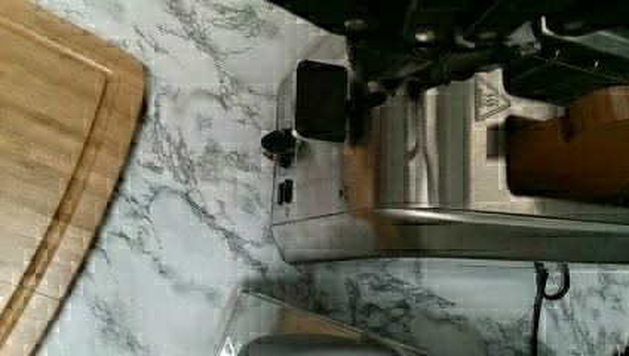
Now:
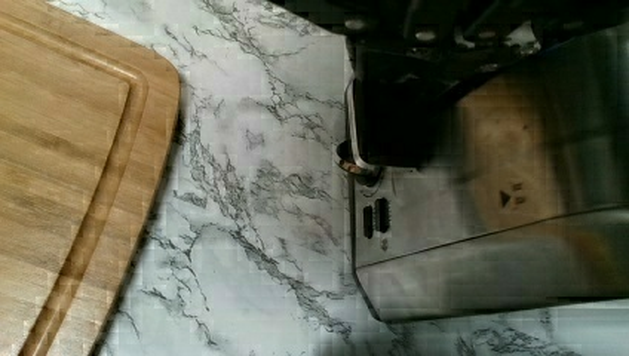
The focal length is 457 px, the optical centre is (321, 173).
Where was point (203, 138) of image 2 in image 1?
[162, 119]
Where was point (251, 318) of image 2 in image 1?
[193, 256]
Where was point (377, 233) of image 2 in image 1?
[284, 203]
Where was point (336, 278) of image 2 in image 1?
[259, 231]
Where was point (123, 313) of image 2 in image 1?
[98, 248]
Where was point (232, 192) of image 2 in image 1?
[183, 163]
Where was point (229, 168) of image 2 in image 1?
[181, 144]
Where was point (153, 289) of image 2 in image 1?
[120, 232]
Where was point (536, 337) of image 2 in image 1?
[407, 282]
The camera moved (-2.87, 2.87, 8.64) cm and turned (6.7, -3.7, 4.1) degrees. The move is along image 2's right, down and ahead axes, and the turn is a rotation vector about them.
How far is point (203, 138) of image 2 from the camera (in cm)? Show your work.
In image 1: (162, 119)
Lens distortion: small
Corrected for the turn = (162, 119) rotated by (-6.7, 3.7, -4.1) degrees = (194, 183)
Shift in y = 183 - 138 = 45 px
Pixels from centre = 183 - 173 = 10 px
Depth = (focal length · move down - pixels from centre · move ahead) / shift = (457 · 2.87 - 10 · 8.64) / 45 = (1311.59 - 86.4) / 45 = 1225.19 / 45 = 27.2 cm
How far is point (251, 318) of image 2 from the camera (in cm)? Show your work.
In image 1: (193, 256)
Lens distortion: small
Corrected for the turn = (193, 256) rotated by (-6.7, 3.7, -4.1) degrees = (229, 319)
Shift in x = 229 - 251 = -22 px
Pixels from centre = 229 - 321 = -92 px
Depth = (focal length · move right - pixels from centre · move ahead) / shift = (457 · (-2.87) - (-92) · 8.64) / (-22) = (-1311.59 - (-794.88)) / (-22) = -516.71 / (-22) = 23.5 cm
